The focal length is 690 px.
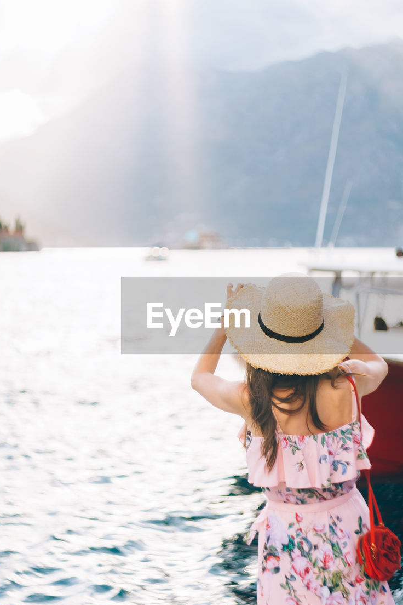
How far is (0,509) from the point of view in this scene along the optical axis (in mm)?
10095

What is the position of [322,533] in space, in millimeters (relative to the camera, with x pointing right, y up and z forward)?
(466, -888, 2632)

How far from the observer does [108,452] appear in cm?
1372

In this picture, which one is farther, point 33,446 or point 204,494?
point 33,446

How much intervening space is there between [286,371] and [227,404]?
0.28 metres

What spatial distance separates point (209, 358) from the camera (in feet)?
8.86

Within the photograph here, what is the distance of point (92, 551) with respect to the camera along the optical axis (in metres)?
8.62

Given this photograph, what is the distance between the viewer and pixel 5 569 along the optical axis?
7979mm

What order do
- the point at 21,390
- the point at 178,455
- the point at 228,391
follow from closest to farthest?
the point at 228,391 < the point at 178,455 < the point at 21,390

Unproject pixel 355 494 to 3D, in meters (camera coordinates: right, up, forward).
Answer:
(0.62, -0.77, 2.75)

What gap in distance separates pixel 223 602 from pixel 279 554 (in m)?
4.91

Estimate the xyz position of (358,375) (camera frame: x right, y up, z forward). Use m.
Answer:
(0.60, -0.28, 2.61)

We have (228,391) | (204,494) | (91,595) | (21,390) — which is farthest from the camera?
(21,390)

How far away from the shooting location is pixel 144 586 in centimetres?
757

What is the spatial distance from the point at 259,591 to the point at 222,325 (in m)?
1.10

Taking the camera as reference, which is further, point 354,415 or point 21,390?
point 21,390

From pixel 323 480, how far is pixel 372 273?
31.1 ft

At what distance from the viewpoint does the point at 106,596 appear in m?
7.29

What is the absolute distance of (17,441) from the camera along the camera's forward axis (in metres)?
14.4

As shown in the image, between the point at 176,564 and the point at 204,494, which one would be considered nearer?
the point at 176,564

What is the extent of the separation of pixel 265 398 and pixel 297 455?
11.1 inches

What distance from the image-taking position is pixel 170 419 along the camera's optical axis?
17.1 m

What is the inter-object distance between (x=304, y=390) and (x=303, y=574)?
719mm
